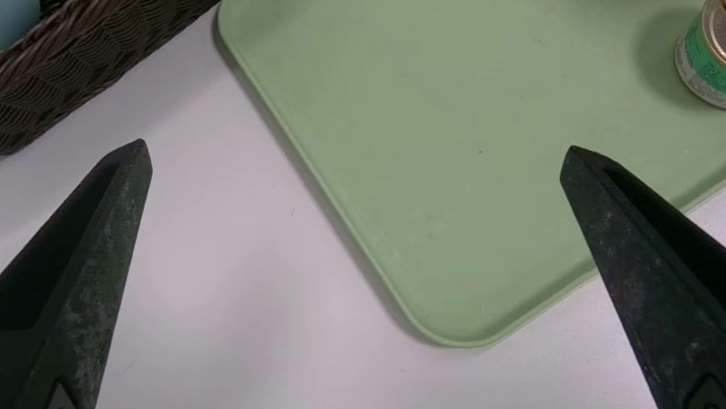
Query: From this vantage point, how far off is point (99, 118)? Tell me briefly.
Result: Somewhere near 348 mm.
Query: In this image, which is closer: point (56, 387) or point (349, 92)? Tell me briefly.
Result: Should be point (56, 387).
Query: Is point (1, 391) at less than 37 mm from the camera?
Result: nope
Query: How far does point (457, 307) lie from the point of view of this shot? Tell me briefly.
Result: 303 mm from the camera.
